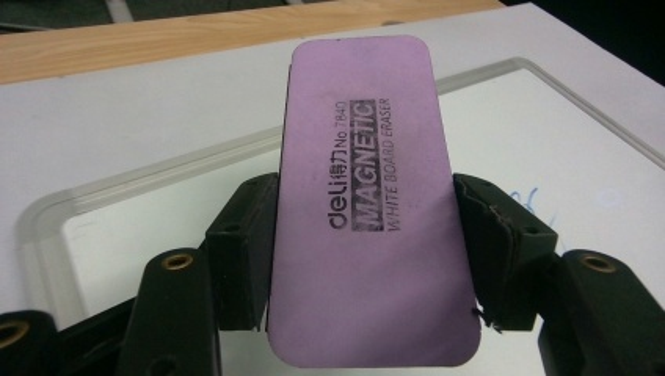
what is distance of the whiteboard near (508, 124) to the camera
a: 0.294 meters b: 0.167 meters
a
